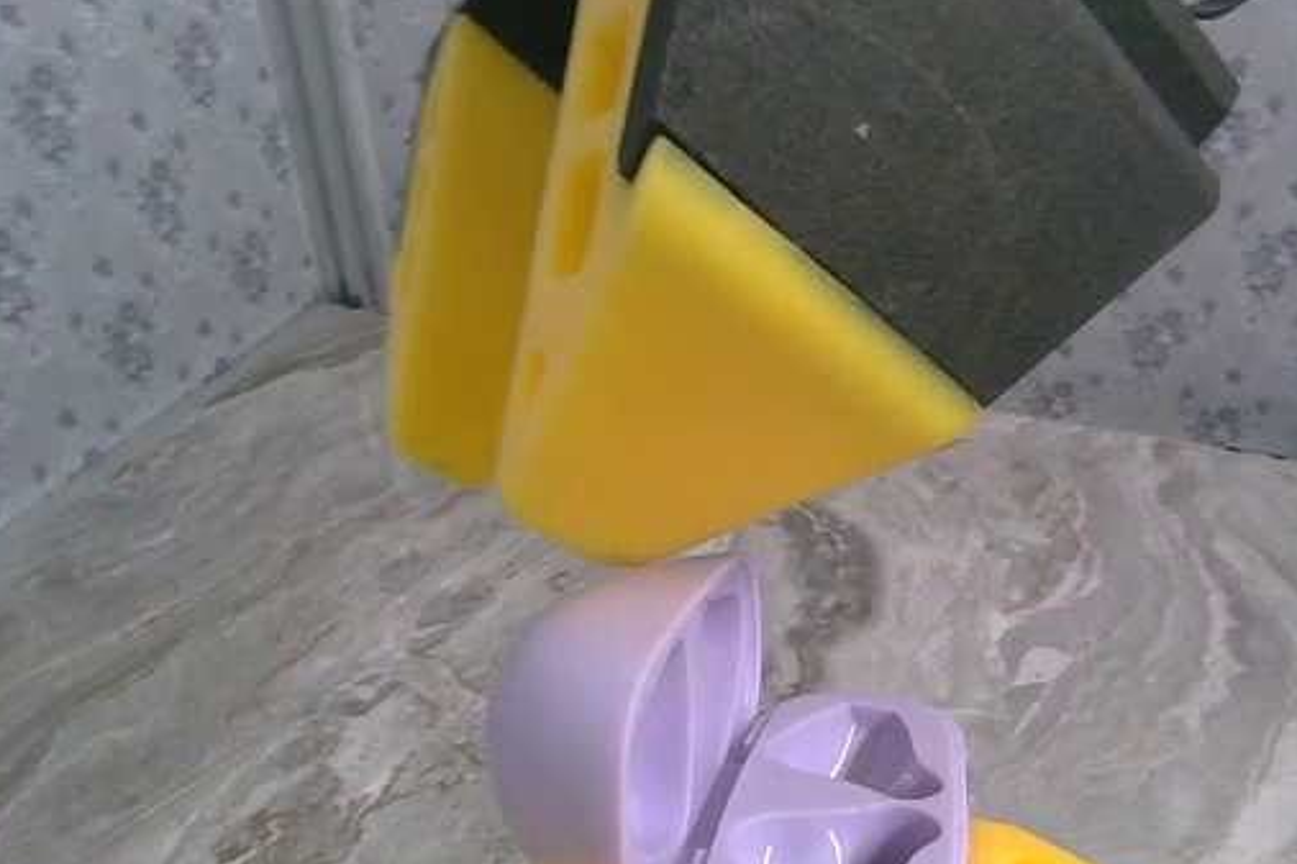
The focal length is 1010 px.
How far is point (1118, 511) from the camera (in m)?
0.574
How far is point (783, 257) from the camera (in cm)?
6.9
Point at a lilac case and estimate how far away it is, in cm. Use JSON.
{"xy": [808, 824], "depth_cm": 7.9}
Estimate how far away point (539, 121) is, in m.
0.128
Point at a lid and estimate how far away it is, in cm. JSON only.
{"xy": [626, 696], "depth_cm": 6.6}
